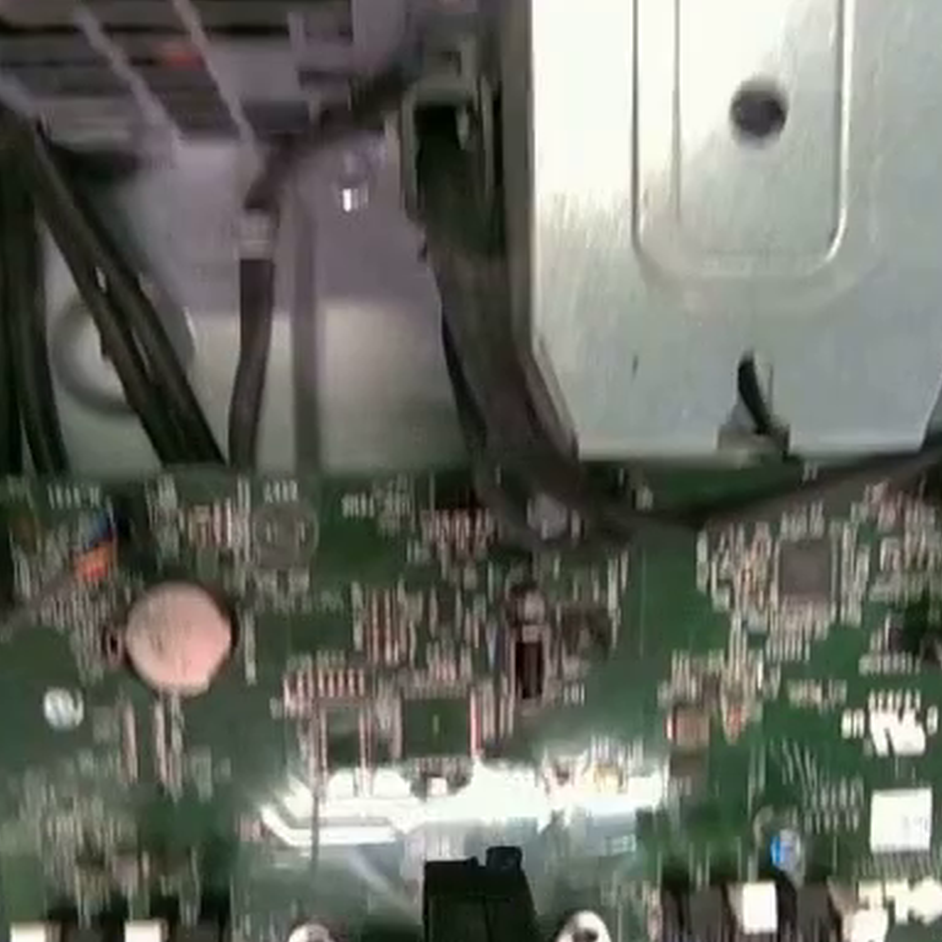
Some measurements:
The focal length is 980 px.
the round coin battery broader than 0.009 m Yep
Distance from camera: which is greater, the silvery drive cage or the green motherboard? That's the green motherboard.
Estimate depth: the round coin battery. 0.182 m from the camera.
